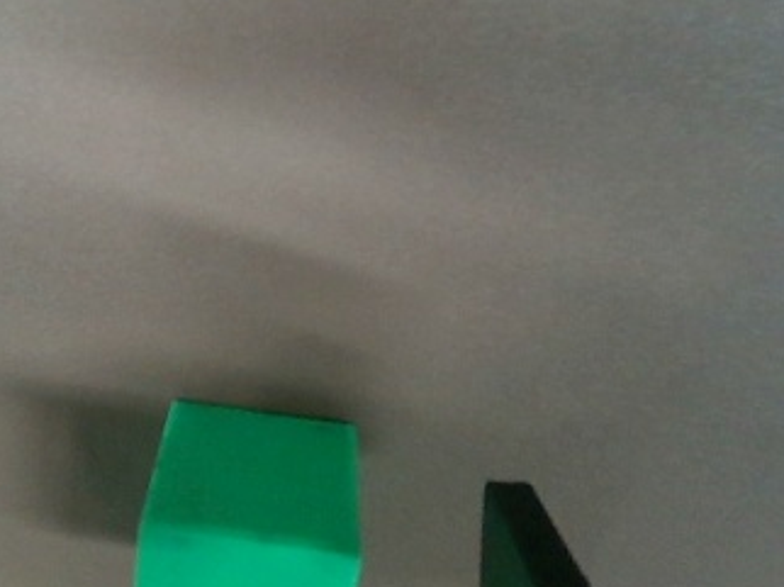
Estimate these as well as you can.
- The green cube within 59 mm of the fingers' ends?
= yes
